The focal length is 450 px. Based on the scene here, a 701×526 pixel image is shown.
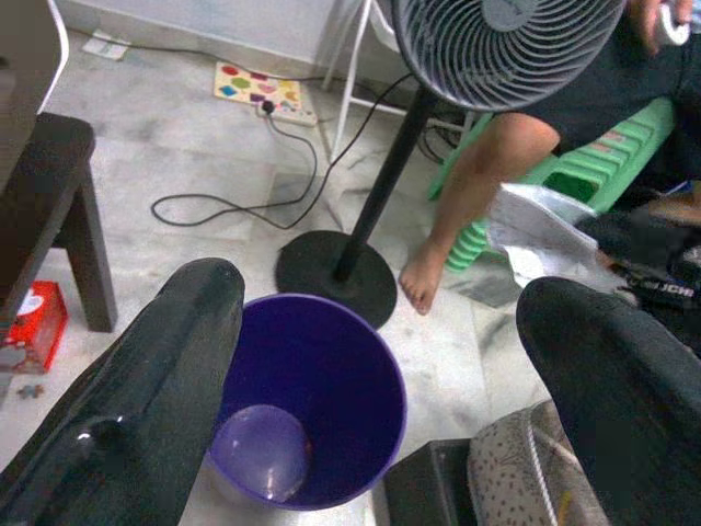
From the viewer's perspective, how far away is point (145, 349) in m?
0.06

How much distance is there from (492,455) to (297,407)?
0.34 m

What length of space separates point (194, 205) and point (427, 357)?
647mm

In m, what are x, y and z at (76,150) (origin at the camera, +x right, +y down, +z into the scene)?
(-0.303, -0.123, 0.492)

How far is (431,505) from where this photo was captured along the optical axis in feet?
2.17

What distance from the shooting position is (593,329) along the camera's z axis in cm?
7.7

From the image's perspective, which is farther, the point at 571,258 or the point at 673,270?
the point at 571,258

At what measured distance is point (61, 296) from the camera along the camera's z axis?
30.04 inches

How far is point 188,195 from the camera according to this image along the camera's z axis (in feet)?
3.47

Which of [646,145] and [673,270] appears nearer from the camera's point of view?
[673,270]

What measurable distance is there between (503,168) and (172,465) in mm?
845

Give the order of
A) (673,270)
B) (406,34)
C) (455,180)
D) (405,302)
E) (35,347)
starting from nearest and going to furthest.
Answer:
1. (673,270)
2. (406,34)
3. (35,347)
4. (455,180)
5. (405,302)

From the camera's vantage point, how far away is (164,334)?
67mm

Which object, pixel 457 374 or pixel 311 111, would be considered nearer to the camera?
pixel 457 374

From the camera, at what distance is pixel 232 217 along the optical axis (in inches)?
41.82

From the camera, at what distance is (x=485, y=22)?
1.661ft

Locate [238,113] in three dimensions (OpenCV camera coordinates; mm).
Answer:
(-325, -432, 1289)

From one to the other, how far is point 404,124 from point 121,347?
2.412 ft

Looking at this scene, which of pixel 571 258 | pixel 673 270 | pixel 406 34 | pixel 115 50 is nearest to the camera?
pixel 673 270

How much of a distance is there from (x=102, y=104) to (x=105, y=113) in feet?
0.12

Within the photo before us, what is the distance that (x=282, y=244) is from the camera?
1059 millimetres

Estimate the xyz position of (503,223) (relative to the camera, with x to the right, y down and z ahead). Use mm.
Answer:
(102, -26, 294)

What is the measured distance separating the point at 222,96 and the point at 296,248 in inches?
22.90
